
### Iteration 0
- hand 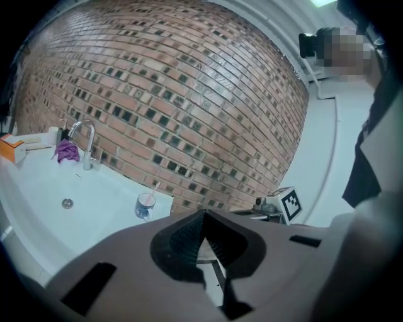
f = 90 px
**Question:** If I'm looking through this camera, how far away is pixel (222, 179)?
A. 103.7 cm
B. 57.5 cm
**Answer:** B


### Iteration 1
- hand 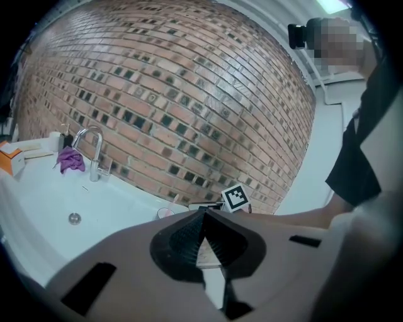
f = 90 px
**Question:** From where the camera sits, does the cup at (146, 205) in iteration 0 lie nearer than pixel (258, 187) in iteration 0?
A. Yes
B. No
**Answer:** A

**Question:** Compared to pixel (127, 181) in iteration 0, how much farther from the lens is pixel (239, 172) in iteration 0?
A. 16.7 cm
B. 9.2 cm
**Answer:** A

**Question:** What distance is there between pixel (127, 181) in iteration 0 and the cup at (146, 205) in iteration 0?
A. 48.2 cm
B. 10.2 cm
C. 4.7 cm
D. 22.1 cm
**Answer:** D

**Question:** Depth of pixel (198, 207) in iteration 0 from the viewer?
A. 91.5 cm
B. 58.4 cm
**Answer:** B

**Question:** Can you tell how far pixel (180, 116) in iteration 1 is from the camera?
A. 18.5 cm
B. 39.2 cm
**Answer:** B

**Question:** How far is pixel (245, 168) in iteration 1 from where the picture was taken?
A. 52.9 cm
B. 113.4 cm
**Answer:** A

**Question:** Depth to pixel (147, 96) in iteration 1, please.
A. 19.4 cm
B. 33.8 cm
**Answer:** B

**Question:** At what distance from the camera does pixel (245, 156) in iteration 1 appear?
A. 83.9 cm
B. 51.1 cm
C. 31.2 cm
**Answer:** B

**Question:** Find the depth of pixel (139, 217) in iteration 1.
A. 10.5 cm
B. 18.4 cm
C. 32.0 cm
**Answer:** C

